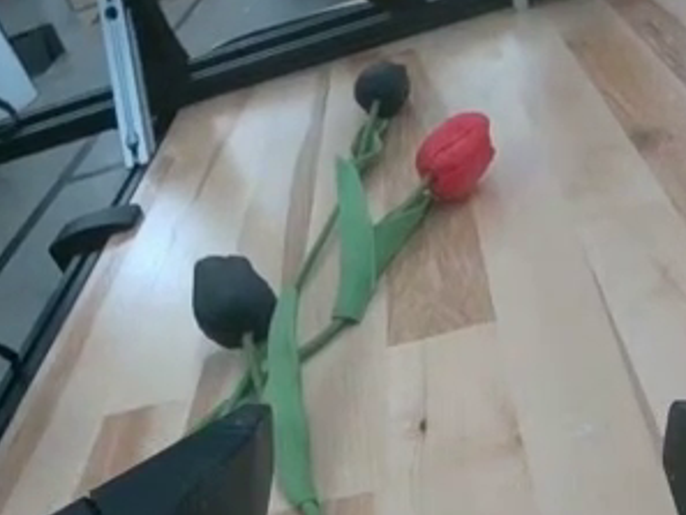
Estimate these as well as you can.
How wide is the red tulip from the gripper's point of view? Tell me briefly.
Answer:
About 3.9 cm.
